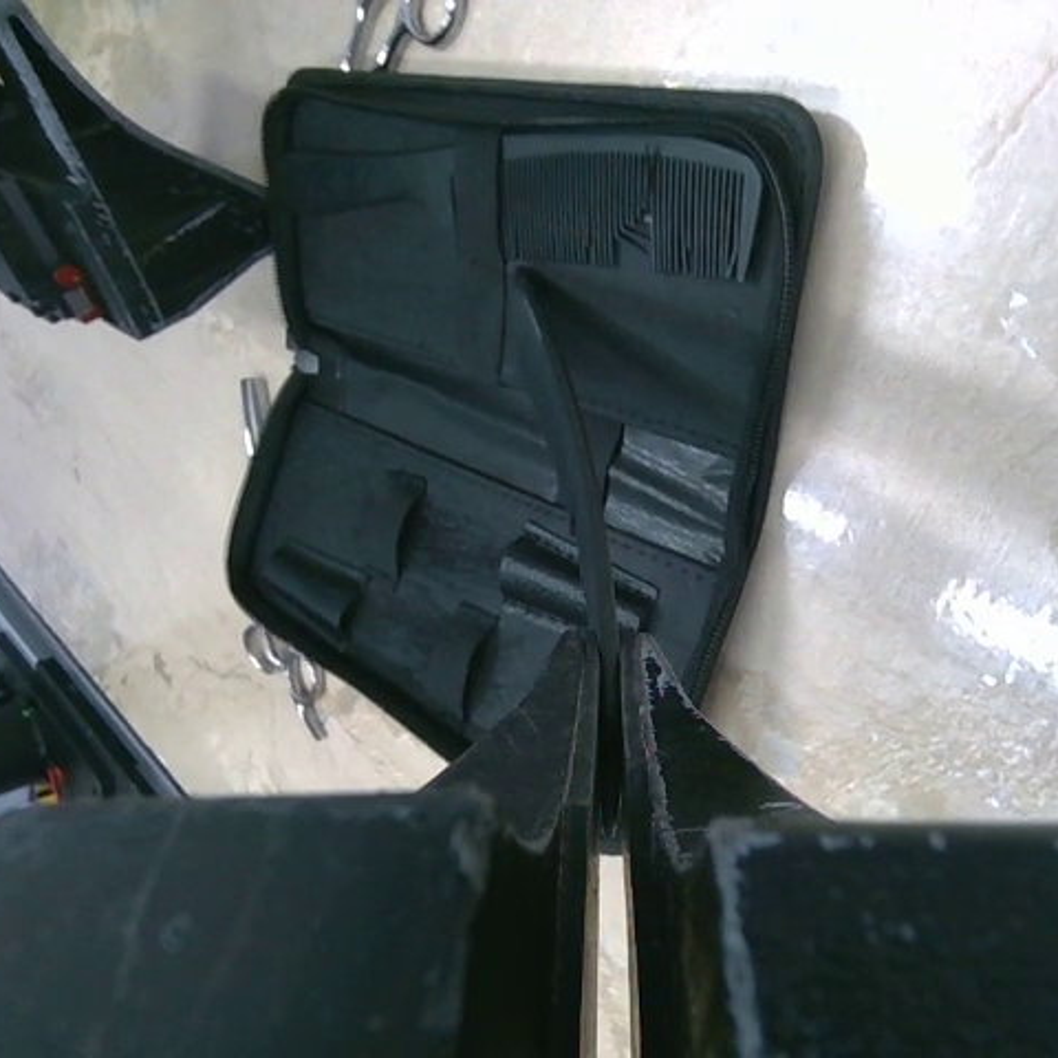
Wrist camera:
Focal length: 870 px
Estimate how far the thin black comb at (664, 203) lies from the black case at (406, 549) in the physical scene. Tell me briefly.
~6.0 inches
Grasp planning: width of the thin black comb? Tell me briefly.
1.3 inches or so.
Checking: how far is the thin black comb from my camera right now? Tell me briefly.
8.8 inches, roughly.
Which object has the greater depth, the black case or the scissors at (267, 660)? Tell me briefly.
the scissors
